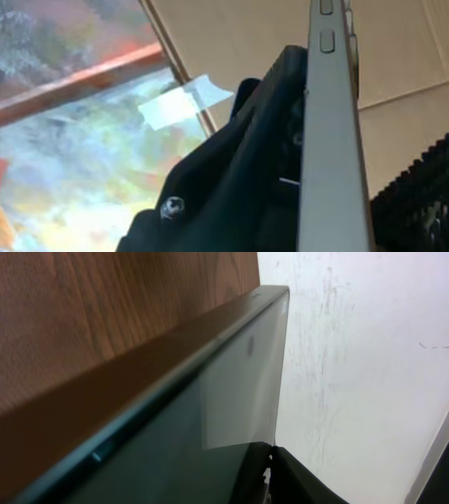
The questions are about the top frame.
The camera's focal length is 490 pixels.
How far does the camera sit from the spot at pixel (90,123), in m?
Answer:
It's about 0.847 meters away.
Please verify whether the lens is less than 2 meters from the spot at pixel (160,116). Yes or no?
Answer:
Yes.
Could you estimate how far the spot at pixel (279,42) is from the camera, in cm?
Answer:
The spot at pixel (279,42) sits about 70.0 centimeters away.
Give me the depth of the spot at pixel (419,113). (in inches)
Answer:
27.1 inches or so.
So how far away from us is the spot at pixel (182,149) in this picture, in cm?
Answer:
It's about 81.4 centimeters away.
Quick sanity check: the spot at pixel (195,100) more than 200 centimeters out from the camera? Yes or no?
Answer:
No.
